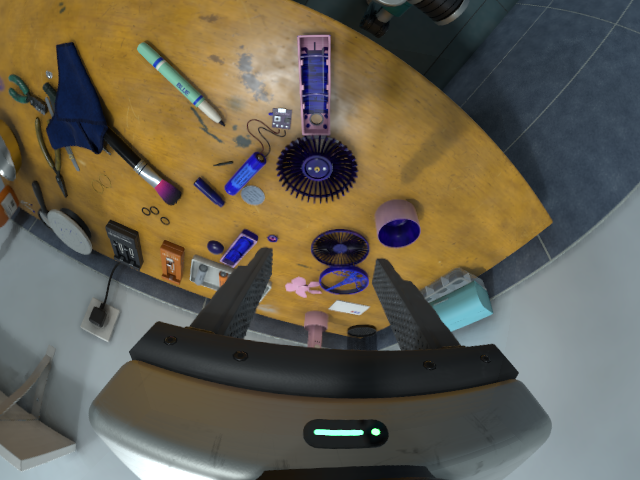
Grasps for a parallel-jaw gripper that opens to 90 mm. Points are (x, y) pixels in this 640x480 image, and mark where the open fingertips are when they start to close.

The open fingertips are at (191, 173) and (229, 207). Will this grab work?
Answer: Yes

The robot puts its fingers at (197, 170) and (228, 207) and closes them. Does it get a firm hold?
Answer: Yes

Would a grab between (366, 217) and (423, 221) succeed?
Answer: Yes

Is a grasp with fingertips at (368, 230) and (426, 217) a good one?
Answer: Yes

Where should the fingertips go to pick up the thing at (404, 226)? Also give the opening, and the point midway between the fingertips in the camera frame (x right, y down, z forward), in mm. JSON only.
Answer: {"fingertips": [[367, 224], [424, 212]], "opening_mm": 77, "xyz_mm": [100, -28, 317]}

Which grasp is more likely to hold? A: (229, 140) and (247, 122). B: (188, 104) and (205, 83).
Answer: B

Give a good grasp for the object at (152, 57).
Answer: [[174, 93], [192, 70]]

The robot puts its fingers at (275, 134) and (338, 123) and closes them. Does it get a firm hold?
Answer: Yes

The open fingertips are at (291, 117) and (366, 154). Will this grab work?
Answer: Yes

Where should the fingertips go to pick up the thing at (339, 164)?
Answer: [[276, 147], [360, 153]]

